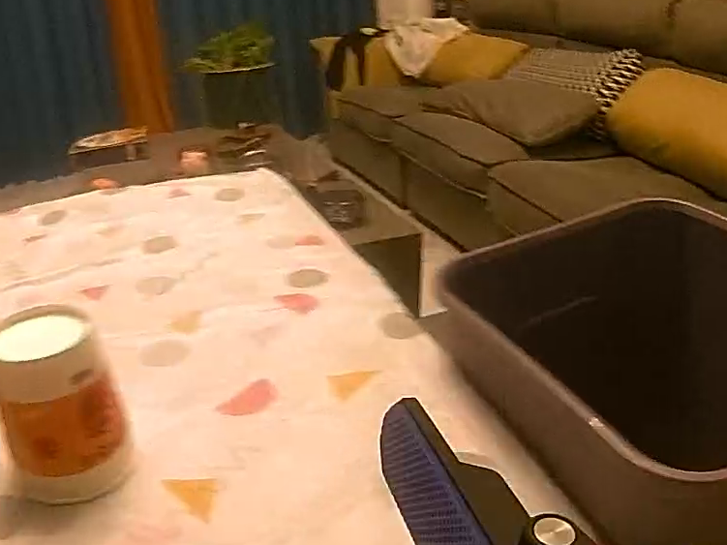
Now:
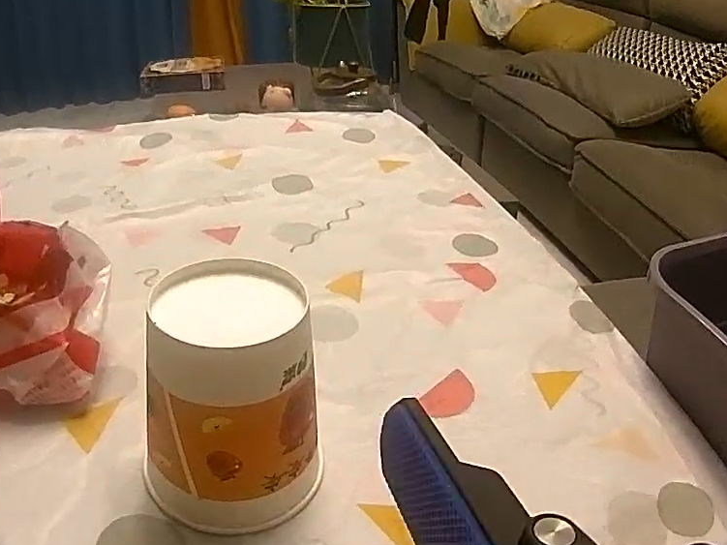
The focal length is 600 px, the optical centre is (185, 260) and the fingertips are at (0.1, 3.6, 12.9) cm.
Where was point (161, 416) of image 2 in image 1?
[6, 419]
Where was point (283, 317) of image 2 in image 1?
[71, 338]
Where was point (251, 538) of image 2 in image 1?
[80, 505]
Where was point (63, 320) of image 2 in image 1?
out of view
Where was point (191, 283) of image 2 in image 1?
[21, 323]
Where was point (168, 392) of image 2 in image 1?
[4, 399]
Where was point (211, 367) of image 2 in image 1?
[20, 375]
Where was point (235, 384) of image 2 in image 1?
[38, 386]
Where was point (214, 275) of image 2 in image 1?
[38, 317]
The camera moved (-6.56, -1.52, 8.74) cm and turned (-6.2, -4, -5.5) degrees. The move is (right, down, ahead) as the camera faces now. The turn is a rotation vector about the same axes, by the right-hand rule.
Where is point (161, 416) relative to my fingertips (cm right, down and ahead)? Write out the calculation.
Same point in image 1: (6, 419)
Lens distortion: too large to triangulate
Depth ≈ 19.6 cm
Right of the camera = (x − centre x) × depth / focal length = (161 − 185) × 19.6 / 600 = -0.8 cm
Down from the camera = (y − centre y) × depth / focal length = (416 − 260) × 19.6 / 600 = 5.1 cm
Offset = (right, down, depth) − fingertips = (-0.8, 5.1, 19.6) − (0.1, 3.6, 12.9) = (-0.9, 1.5, 6.7) cm
Between the fingers? no
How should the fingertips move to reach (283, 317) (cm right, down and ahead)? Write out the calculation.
Same point in image 1: (71, 338)
Lens distortion: small
Corrected for the turn = (71, 338) rotated by (6.2, 4, 5.5) degrees = (111, 263)
Parallax in x = 111 − 283 = -172 px
Pixels from centre = 111 − 185 = -74 px
Depth = (focal length × move right − pixels from centre × move ahead) / parallax = (600 × (-6.56) − (-74) × 8.74) / (-172) = (-3936 − (-646.76)) / (-172) = -3289.24 / (-172) = 19.1 cm
Right of the camera = (x − centre x) × depth / focal length = (283 − 185) × 19.1 / 600 = 3.1 cm
Down from the camera = (y − centre y) × depth / focal length = (317 − 260) × 19.1 / 600 = 1.8 cm
Offset = (right, down, depth) − fingertips = (3.1, 1.8, 19.1) − (0.1, 3.6, 12.9) = (3.0, -1.8, 6.2) cm
Between the fingers? no
